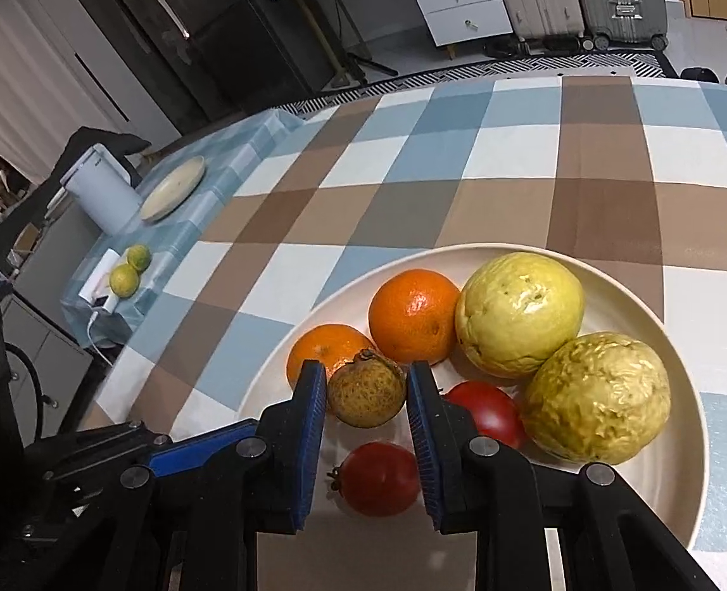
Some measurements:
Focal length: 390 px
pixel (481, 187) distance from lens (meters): 0.248
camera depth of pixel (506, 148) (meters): 0.261
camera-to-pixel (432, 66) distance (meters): 1.735
